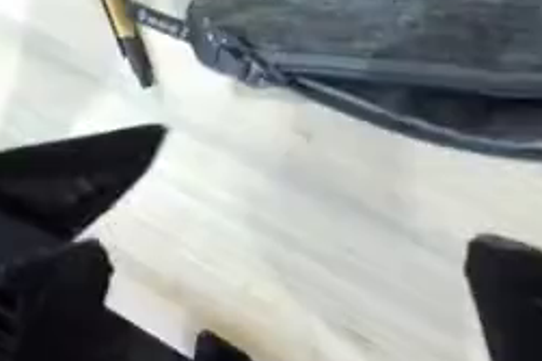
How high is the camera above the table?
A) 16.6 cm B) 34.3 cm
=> B)
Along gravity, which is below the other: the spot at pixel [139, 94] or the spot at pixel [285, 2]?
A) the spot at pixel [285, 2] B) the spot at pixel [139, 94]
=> B)
